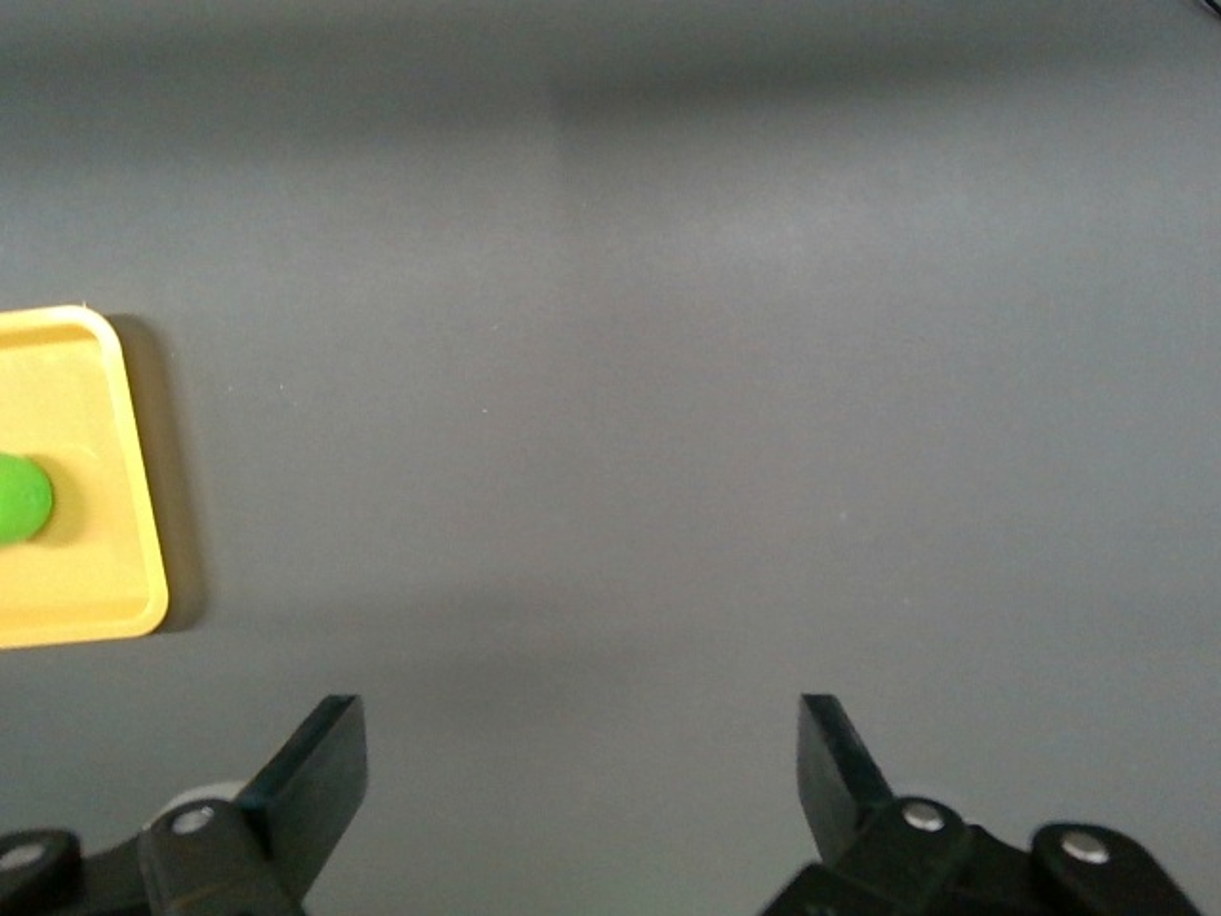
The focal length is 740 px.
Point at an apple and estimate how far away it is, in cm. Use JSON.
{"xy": [21, 500], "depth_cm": 57.3}
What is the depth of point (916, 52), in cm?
53.0
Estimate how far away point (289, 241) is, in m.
0.574
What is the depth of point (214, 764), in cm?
64.4
